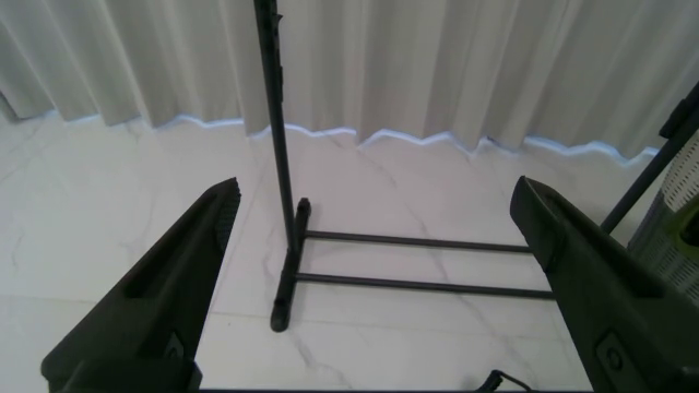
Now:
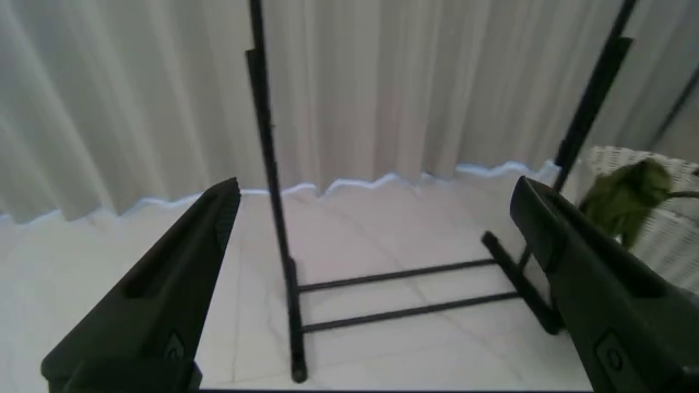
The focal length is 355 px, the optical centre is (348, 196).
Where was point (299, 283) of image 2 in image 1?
[309, 227]
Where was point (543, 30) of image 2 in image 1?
out of view
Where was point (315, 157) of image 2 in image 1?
[359, 98]
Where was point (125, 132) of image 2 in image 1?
[166, 41]
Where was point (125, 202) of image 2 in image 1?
[161, 118]
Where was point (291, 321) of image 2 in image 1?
[285, 266]
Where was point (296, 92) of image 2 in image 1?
[348, 17]
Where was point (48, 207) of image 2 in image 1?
[92, 110]
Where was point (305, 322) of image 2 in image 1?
[302, 269]
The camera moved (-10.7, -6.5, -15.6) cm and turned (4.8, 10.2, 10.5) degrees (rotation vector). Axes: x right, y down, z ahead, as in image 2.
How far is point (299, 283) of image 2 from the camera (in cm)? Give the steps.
In image 1: (309, 227)
Lens distortion: small
Without the rotation = (309, 227) rotated by (-4.8, -10.2, -10.5) degrees = (252, 272)
Parallax in x = 252 - 299 = -47 px
Pixels from centre = 252 - 348 = -96 px
Depth = (focal length × move right - pixels from centre × move ahead) / parallax = (355 × (-10.7) - (-96) × (-15.6)) / (-47) = (-3798.5 - 1497.6) / (-47) = -5296.1 / (-47) = 112.7 cm
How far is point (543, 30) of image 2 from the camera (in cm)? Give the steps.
In image 1: out of view, so can't triangulate
Depth by eye ≈ 130.1 cm
